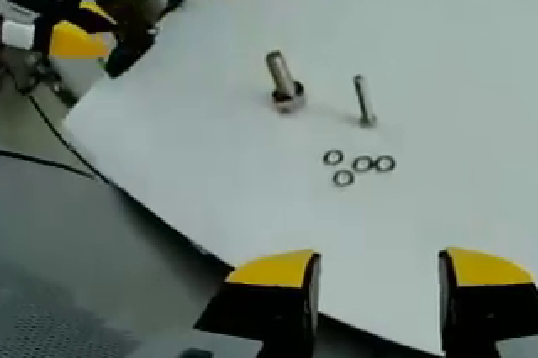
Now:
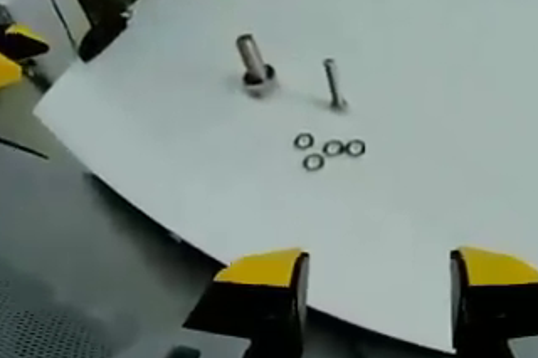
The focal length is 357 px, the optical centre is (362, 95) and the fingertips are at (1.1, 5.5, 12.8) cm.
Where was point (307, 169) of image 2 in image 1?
[336, 184]
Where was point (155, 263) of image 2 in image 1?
[182, 275]
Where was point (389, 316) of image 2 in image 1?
[409, 330]
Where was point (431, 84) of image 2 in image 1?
[458, 98]
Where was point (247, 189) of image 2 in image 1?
[276, 204]
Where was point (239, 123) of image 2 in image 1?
[267, 140]
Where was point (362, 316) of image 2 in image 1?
[385, 329]
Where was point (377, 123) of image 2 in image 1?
[406, 137]
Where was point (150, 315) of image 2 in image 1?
[173, 324]
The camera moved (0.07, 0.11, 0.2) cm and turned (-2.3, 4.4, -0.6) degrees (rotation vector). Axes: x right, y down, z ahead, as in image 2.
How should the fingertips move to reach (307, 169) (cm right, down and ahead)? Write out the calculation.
In image 1: (336, 184)
Lens distortion: small
Without the rotation = (336, 184) rotated by (2.3, -4.4, 0.6) degrees = (308, 169)
Parallax in x = 308 − 307 = 1 px, too small to triangulate
Estimated depth ≈ 30.5 cm
Right of the camera = (x − centre x) × depth / focal length = (307 − 362) × 30.5 / 357 = -4.7 cm
Down from the camera = (y − centre y) × depth / focal length = (169 − 95) × 30.5 / 357 = 6.3 cm
Offset = (right, down, depth) − fingertips = (-4.7, 6.3, 30.5) − (1.1, 5.5, 12.8) = (-5.8, 0.8, 17.7) cm
If I closed now, would that point be between the fingertips? no
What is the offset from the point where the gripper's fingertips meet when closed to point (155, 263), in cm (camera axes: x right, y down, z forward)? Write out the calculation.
In image 1: (182, 275)
Lens distortion: too large to triangulate
Estimated depth ≈ 25.9 cm
Right of the camera ≈ -18.9 cm
Down from the camera ≈ 15.3 cm
Offset = (right, down, depth) − fingertips = (-18.9, 15.3, 25.9) − (1.1, 5.5, 12.8) = (-20.0, 9.8, 13.1) cm
If I closed now, would that point be between the fingertips? no
